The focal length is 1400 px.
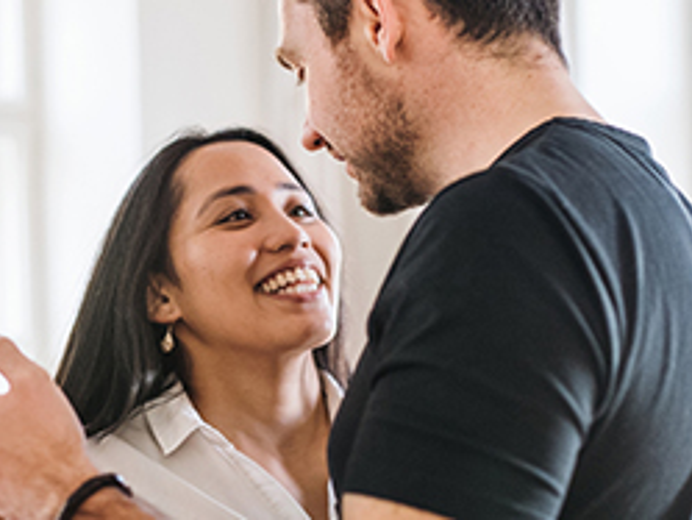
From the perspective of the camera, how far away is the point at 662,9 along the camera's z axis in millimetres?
3931

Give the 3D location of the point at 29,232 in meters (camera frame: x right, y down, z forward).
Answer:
(-0.99, -0.09, 4.33)

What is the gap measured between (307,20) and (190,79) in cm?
307

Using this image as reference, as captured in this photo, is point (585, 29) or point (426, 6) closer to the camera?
point (426, 6)

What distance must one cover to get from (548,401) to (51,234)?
12.0ft

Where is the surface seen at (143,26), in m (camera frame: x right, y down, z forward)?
(-0.59, -0.68, 4.05)

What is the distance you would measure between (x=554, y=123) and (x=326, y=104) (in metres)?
0.25

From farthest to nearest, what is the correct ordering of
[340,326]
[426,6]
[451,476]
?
[340,326] > [426,6] > [451,476]

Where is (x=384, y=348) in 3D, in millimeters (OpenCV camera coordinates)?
(24, 55, 878)

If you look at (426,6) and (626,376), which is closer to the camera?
(626,376)

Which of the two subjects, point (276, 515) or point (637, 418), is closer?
point (637, 418)

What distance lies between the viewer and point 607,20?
380cm

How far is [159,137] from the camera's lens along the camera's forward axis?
4121 millimetres

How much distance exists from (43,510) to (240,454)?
0.58 meters

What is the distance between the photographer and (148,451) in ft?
5.56

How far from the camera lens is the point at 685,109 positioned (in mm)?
3981

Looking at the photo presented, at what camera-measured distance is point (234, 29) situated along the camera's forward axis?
14.0 feet

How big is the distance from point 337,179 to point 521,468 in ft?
11.2

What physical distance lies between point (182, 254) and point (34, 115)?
8.79 ft

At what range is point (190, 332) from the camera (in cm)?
185

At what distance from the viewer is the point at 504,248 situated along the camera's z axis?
2.75ft

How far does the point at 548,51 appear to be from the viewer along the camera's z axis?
1124mm

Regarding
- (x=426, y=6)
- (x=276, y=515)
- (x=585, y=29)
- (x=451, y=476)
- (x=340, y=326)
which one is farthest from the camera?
(x=585, y=29)
